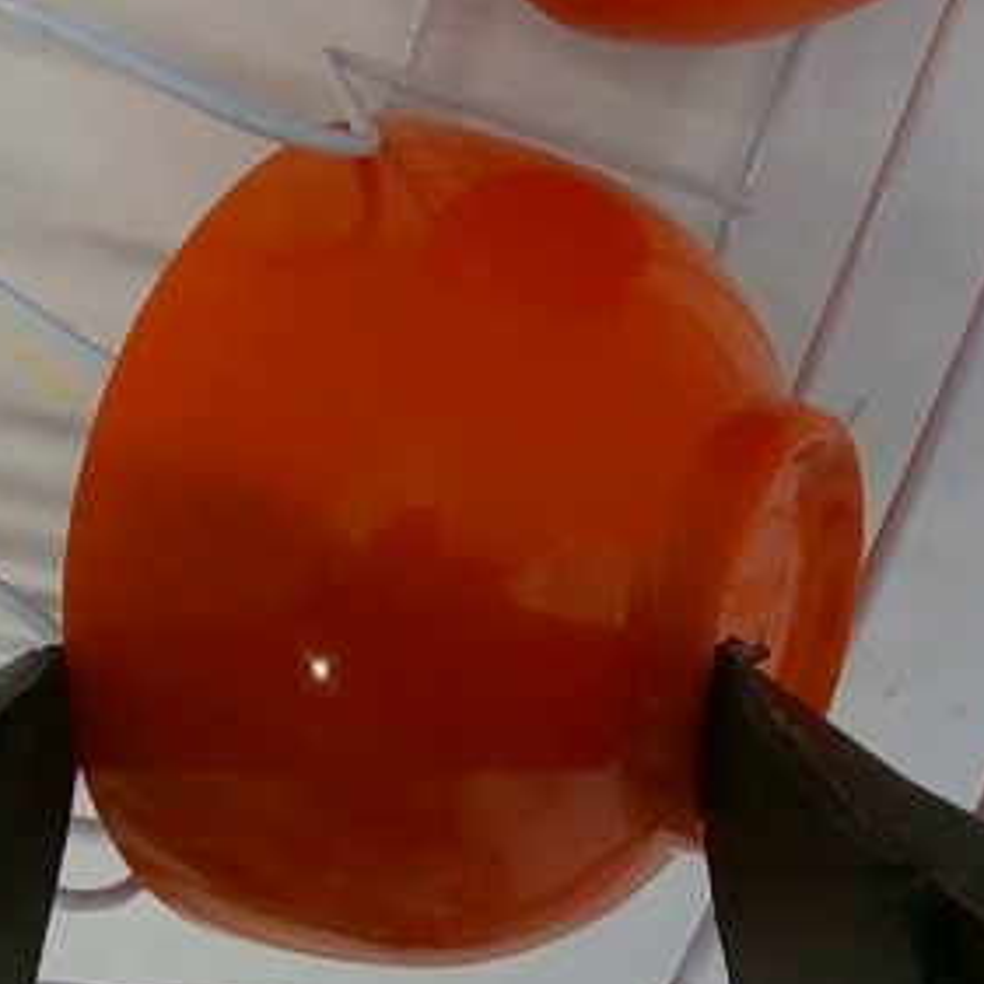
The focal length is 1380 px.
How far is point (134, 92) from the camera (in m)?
0.216
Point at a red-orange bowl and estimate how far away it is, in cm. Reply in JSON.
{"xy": [407, 565], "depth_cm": 13.2}
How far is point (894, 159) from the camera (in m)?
0.253
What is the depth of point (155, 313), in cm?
14.3
